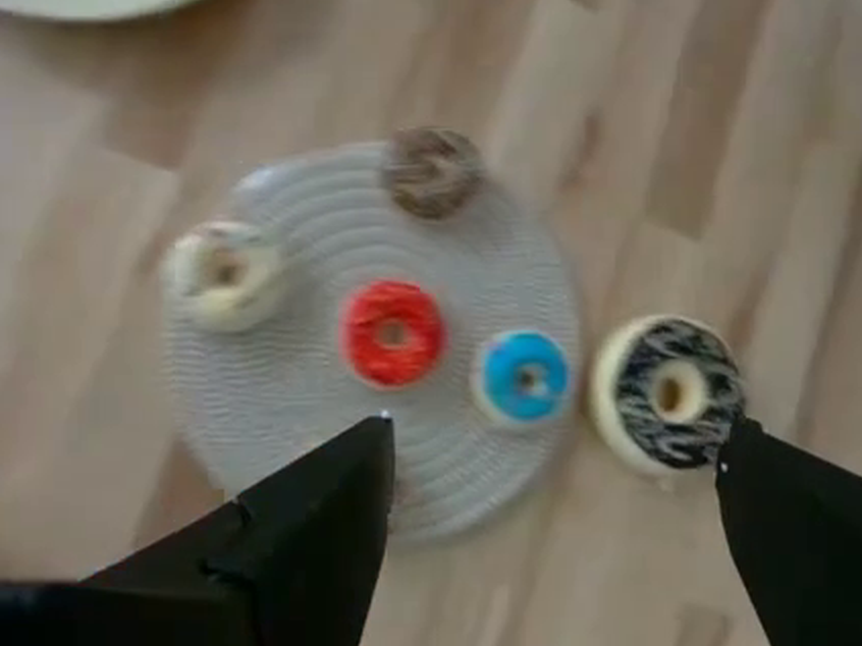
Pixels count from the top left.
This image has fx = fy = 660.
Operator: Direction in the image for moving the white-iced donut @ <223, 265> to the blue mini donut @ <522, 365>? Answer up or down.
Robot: down
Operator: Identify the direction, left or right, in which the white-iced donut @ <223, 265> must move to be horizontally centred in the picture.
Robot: right
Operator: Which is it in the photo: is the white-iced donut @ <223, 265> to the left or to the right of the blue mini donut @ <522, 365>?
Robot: left
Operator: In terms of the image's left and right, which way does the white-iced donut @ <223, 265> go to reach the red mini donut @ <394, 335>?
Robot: right
